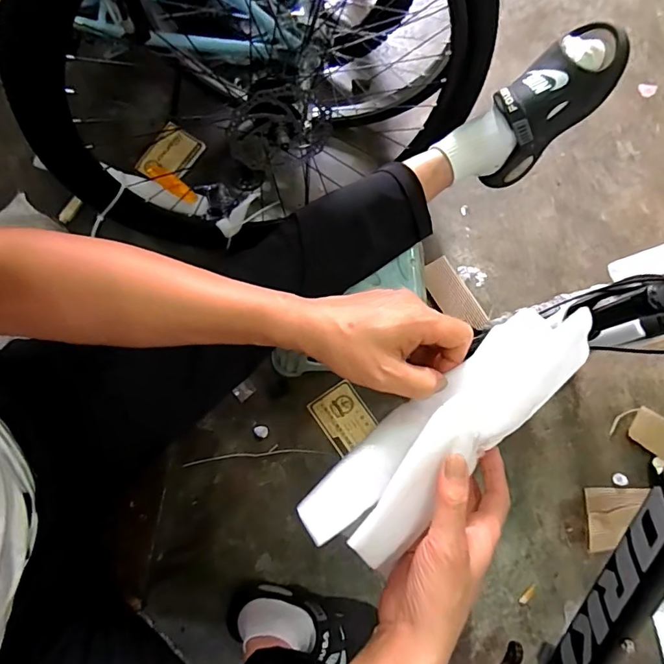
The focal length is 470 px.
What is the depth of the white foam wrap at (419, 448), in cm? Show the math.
Edge pixels: (348, 547), (587, 308)
True size ≈ 26.3 cm
Size in pixels = √((587 - 348)² + (547 - 308)²) = 338 px
Distance = focal length · true size / size in pixels = 470 · 26.3 / 338 = 36.6 cm
